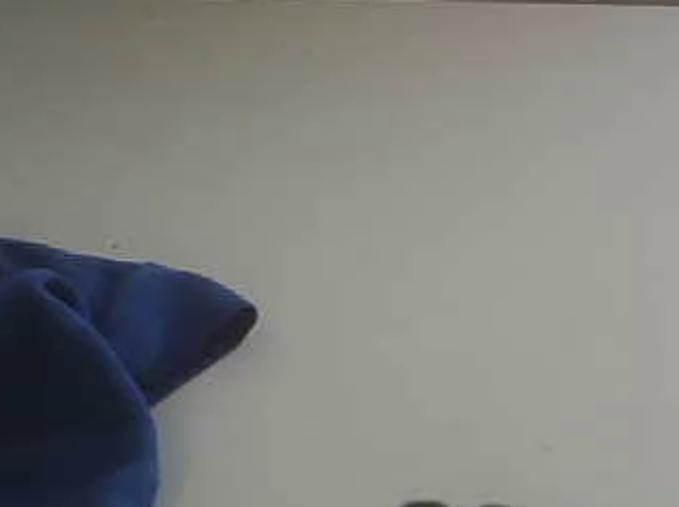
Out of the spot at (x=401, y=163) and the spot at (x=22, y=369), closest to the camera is the spot at (x=22, y=369).
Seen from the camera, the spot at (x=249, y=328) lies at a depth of 407 millimeters.
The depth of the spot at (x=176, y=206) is 491 millimeters.
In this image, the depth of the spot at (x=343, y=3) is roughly 689 millimeters.
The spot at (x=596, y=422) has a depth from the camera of 349 millimeters.
